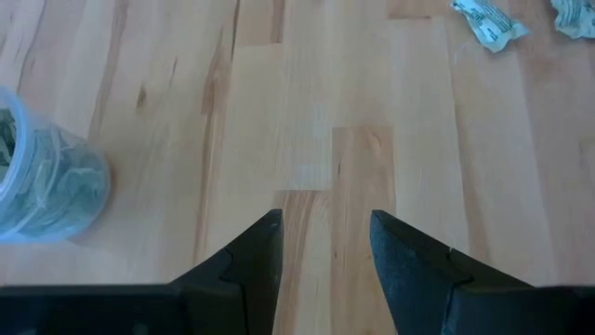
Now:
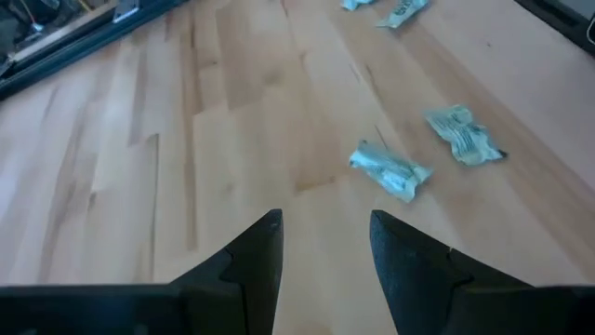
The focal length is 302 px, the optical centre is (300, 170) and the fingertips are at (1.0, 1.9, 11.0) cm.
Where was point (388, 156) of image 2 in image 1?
[494, 6]
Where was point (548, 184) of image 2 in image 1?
out of view
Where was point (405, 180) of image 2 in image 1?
[501, 32]
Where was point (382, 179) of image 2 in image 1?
[478, 27]
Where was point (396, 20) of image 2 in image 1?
out of view
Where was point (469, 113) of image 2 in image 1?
out of view
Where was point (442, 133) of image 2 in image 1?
[554, 1]
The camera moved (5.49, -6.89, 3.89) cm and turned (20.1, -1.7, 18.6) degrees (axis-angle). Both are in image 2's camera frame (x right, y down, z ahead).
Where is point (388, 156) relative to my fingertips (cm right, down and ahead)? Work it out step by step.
In image 1: (494, 6)
Lens distortion: small
Without the rotation = (494, 6) rotated by (-20.1, 1.7, -18.6) degrees = (439, 77)
Disparity in y = 77 - 156 = -79 px
Pixels from centre = 77 - 170 = -93 px
Depth = (focal length * move down - pixels from centre * move ahead) / disparity = (302 * (-6.89) - (-93) * 3.89) / (-79) = (-2080.78 - (-361.77)) / (-79) = -1719.01 / (-79) = 21.8 cm
Right of the camera = (x - centre x) * depth / focal length = (388 - 300) * 21.8 / 302 = 6.4 cm
Down from the camera = (y - centre y) * depth / focal length = (156 - 170) * 21.8 / 302 = -1.0 cm
Offset = (right, down, depth) - fingertips = (6.4, -1.0, 21.8) - (1.0, 1.9, 11.0) = (5.4, -2.9, 10.8) cm
Would the fingertips close on that exact spot? no
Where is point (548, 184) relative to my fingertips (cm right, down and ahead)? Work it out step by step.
In image 1: out of view, so can't triangulate
Depth: about 17.6 cm
Right of the camera: about 14.7 cm
Down from the camera: about 0.9 cm
Offset = (right, down, depth) - fingertips = (14.7, 0.9, 17.6) - (1.0, 1.9, 11.0) = (13.7, -1.0, 6.6) cm
Would the fingertips close on that exact spot? no
